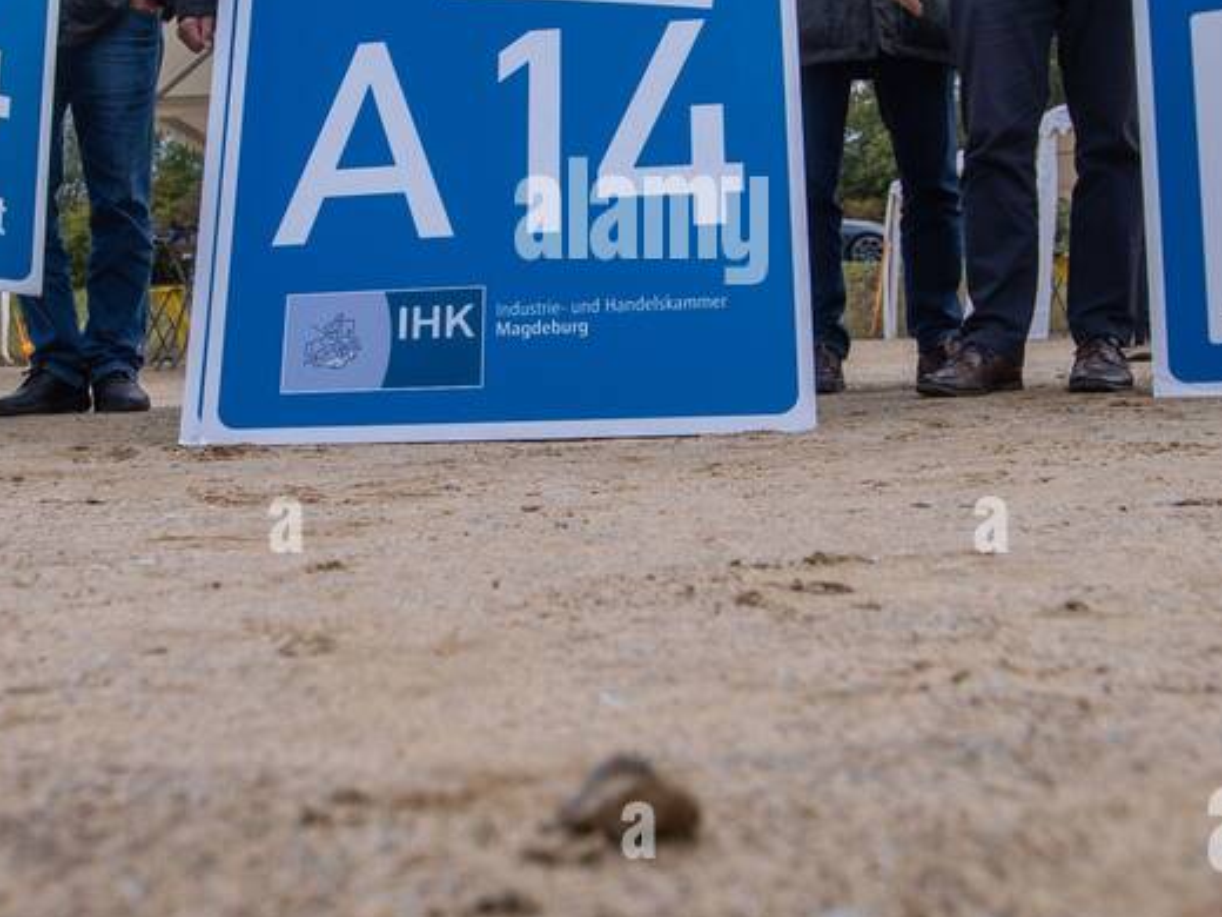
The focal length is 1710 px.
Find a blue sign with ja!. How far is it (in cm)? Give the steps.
Location: (499, 196)
Opposite edges: (205, 196), (797, 201)
Size in the image = sqrt((797 - 205)^2 + (201 - 196)^2) = 592 px
Physical size: about 92.6 cm
Depth = focal length * physical size / size in the image = 1710 * 92.6 / 592 = 267.5 cm
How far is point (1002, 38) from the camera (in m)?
3.267
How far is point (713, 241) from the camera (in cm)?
266.7
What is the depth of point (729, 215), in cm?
266.7
